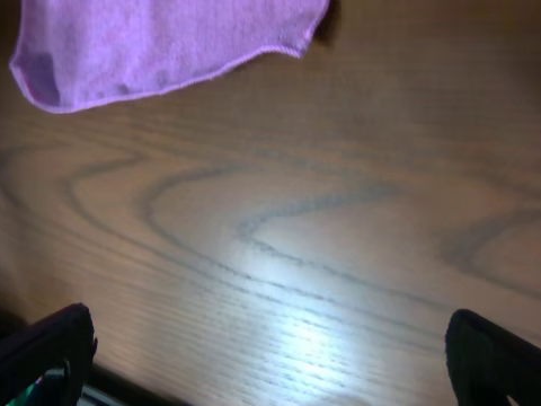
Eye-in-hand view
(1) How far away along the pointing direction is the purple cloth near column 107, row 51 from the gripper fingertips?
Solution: 260 mm
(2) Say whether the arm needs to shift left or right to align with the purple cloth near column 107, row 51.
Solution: left
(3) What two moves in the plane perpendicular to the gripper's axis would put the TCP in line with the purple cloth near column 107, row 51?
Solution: left by 136 mm / up by 59 mm
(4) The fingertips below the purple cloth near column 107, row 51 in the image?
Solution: yes
